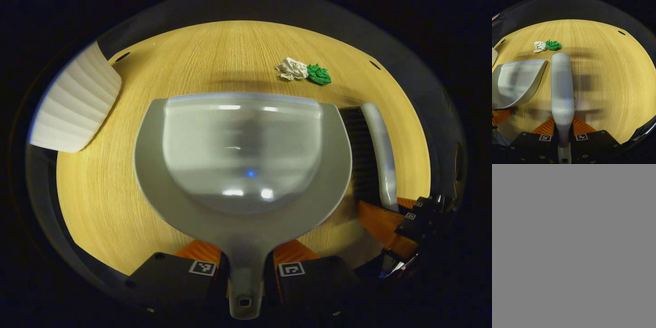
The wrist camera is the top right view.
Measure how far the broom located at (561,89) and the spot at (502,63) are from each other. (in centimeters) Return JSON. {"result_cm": 29.4}
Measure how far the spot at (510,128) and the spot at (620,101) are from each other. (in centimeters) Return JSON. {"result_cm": 33.1}
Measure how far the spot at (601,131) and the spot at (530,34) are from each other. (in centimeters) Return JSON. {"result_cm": 42.9}
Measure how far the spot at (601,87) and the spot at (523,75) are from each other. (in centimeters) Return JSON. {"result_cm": 20.1}
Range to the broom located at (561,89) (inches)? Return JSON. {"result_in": 3.9}
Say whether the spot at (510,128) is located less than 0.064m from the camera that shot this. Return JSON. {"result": false}
